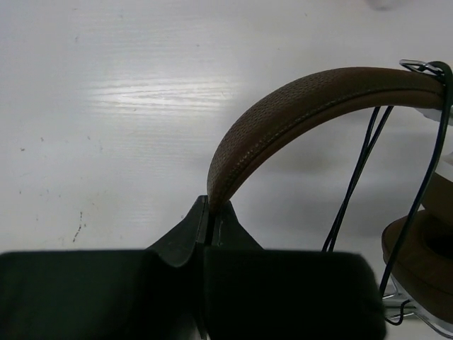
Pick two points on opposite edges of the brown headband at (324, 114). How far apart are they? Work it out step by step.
Physical size ≈ 8.8 cm
Opposite edges: (209, 167), (415, 73)
Size in the image = √((415 − 209)² + (167 − 73)²) = 226 px
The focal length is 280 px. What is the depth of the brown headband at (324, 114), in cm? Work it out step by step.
Distance = focal length × physical size / size in the image = 280 × 8.8 / 226 = 10.9 cm
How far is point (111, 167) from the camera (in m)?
0.299
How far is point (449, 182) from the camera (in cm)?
15.4
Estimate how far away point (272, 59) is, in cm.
27.0
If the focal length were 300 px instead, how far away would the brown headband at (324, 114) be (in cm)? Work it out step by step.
Distance = focal length × physical size / size in the image = 300 × 8.8 / 226 = 11.7 cm
